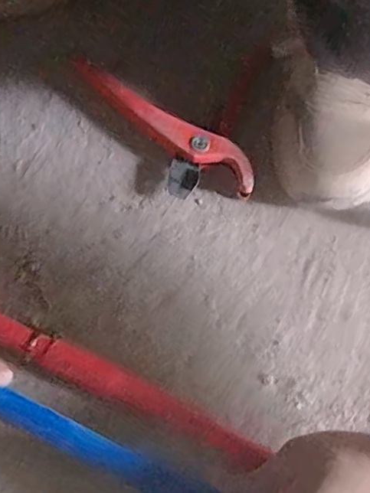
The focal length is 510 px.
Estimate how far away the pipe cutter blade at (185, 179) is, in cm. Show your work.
Endpoints: (188, 161), (176, 197)
Physical size ≈ 3.3 cm
Size in the image = √((188 − 176)² + (197 − 161)²) = 38 px
Distance from the camera = focal length × physical size ÷ size in the image = 510 × 3.3 ÷ 38 = 44.3 cm
